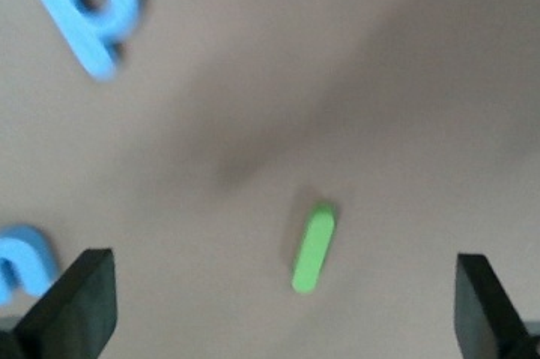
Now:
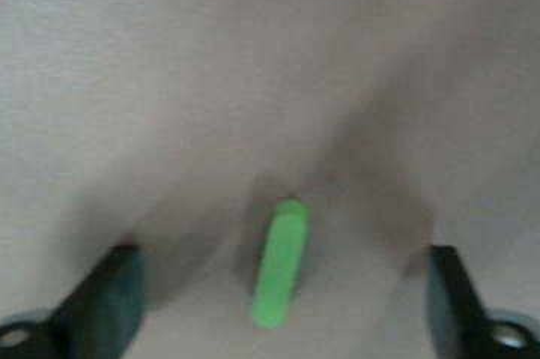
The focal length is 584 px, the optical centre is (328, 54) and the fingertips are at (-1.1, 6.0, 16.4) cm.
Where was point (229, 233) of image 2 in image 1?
[275, 226]
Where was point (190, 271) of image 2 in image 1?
[246, 252]
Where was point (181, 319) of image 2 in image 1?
[237, 286]
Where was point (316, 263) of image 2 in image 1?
[338, 247]
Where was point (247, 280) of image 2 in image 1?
[288, 259]
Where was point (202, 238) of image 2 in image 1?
[256, 229]
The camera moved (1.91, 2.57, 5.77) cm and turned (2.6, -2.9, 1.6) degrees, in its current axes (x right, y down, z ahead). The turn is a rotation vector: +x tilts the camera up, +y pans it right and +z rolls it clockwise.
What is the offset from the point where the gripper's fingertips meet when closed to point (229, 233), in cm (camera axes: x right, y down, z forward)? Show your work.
In image 1: (275, 226)
Lens distortion: small
With the camera's turn undone = (275, 226) rotated by (-2.6, 2.9, -1.6) degrees = (309, 256)
Disparity in x = 309 - 229 = 80 px
Pixels from centre = 309 - 328 = -19 px
Depth = (focal length * move right - pixels from centre * move ahead) / disparity = (584 * 1.91 - (-19) * 5.77) / 80 = (1115.44 - (-109.63)) / 80 = 1225.07 / 80 = 15.3 cm
Right of the camera = (x - centre x) * depth / focal length = (229 - 328) * 15.3 / 584 = -2.6 cm
Down from the camera = (y - centre y) * depth / focal length = (233 - 54) * 15.3 / 584 = 4.7 cm
Offset = (right, down, depth) - fingertips = (-2.6, 4.7, 15.3) - (-1.1, 6.0, 16.4) = (-1.5, -1.3, -1.1) cm
If I closed now, would that point be between the fingertips? maybe
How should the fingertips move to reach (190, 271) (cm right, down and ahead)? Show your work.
In image 1: (246, 252)
Lens distortion: small
With the camera's turn undone = (246, 252) rotated by (-2.6, 2.9, -1.6) degrees = (281, 283)
Disparity in x = 281 - 190 = 91 px
Pixels from centre = 281 - 328 = -47 px
Depth = (focal length * move right - pixels from centre * move ahead) / disparity = (584 * 1.91 - (-47) * 5.77) / 91 = (1115.44 - (-271.19)) / 91 = 1386.63 / 91 = 15.2 cm
Right of the camera = (x - centre x) * depth / focal length = (190 - 328) * 15.2 / 584 = -3.6 cm
Down from the camera = (y - centre y) * depth / focal length = (271 - 54) * 15.2 / 584 = 5.6 cm
Offset = (right, down, depth) - fingertips = (-3.6, 5.6, 15.2) - (-1.1, 6.0, 16.4) = (-2.5, -0.4, -1.2) cm
If I closed now, would that point be between the fingertips? maybe
